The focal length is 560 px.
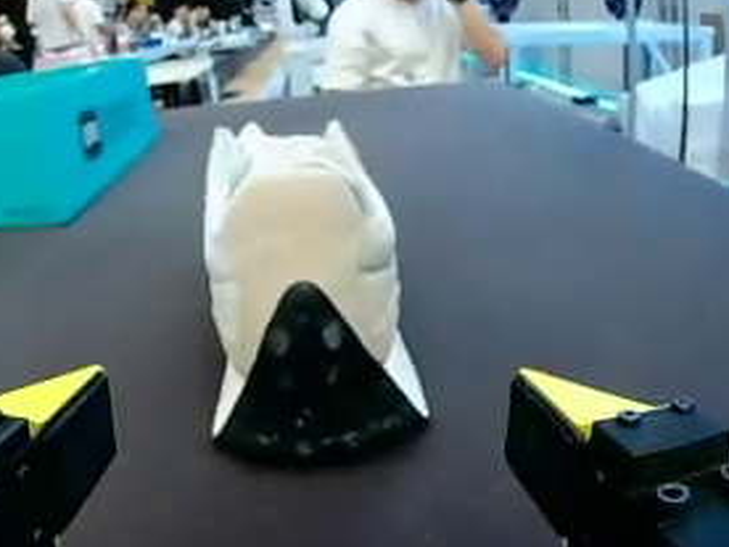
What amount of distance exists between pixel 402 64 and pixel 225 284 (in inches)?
54.58

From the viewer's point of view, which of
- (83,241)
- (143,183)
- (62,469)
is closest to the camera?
(62,469)

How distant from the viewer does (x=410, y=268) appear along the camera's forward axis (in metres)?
0.388

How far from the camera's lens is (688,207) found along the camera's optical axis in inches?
17.11

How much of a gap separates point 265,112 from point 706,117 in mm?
1664

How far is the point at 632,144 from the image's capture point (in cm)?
61.3

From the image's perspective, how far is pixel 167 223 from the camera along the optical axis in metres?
0.491

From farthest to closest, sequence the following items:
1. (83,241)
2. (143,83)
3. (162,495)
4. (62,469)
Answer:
(143,83), (83,241), (162,495), (62,469)

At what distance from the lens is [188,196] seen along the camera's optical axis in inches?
22.02

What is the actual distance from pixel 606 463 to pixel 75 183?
21.95 inches

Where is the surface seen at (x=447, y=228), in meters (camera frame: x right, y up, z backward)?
(0.067, 0.035, -0.445)

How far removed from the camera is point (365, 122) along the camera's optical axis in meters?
0.806

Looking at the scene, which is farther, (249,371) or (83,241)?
(83,241)

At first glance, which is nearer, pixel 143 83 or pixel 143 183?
pixel 143 183

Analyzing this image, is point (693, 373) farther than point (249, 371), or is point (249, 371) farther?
point (693, 373)

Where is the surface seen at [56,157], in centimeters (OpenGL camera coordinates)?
(-29.7, 10.3, -47.3)

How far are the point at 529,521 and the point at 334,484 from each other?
3.11 inches

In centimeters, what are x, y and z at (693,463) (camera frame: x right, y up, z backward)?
(5.1, -3.2, -7.2)

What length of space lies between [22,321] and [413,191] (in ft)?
1.182

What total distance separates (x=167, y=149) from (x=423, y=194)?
0.421 meters

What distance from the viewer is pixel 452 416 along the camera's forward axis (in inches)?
9.91

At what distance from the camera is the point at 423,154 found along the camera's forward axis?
2.102 feet

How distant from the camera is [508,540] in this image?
0.611ft
